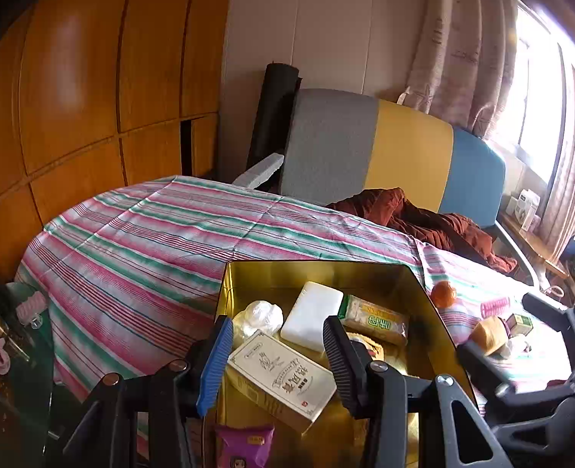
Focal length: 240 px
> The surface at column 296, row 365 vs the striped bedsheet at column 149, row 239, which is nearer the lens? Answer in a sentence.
Comparing the surface at column 296, row 365 with the striped bedsheet at column 149, row 239, the nearer to the camera is the surface at column 296, row 365.
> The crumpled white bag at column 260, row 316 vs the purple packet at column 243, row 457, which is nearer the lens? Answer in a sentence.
Comparing the crumpled white bag at column 260, row 316 with the purple packet at column 243, row 457, the nearer to the camera is the purple packet.
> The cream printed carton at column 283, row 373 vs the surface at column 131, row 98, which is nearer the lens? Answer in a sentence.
Comparing the cream printed carton at column 283, row 373 with the surface at column 131, row 98, the nearer to the camera is the cream printed carton at column 283, row 373.
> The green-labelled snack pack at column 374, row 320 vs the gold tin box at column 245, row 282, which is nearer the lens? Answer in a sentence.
Comparing the green-labelled snack pack at column 374, row 320 with the gold tin box at column 245, row 282, the nearer to the camera is the green-labelled snack pack.
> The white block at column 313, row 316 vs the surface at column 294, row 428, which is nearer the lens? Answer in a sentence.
Comparing the white block at column 313, row 316 with the surface at column 294, row 428, the nearer to the camera is the surface at column 294, row 428.
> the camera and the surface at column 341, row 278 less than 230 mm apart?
No.
